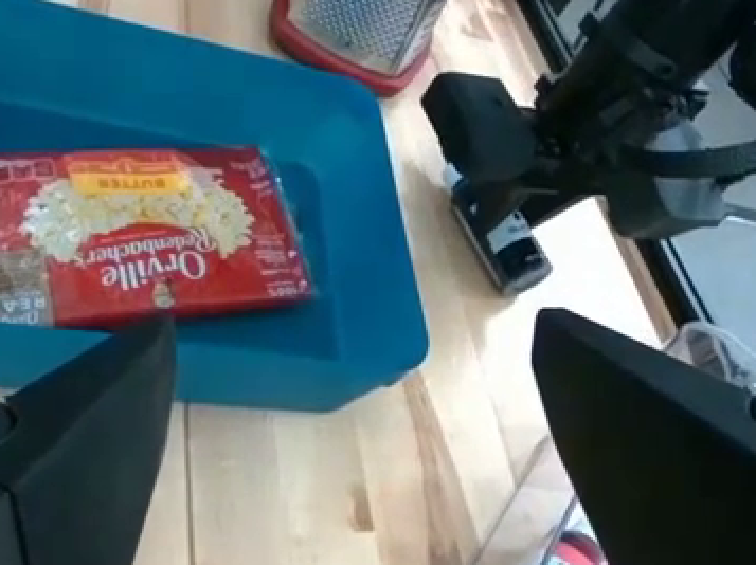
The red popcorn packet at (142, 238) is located 24.9 cm from the end effector's fingertips.
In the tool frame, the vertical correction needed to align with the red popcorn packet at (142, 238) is 6.7 cm down.
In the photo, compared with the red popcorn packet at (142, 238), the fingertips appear lower.
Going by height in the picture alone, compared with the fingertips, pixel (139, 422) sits lower.
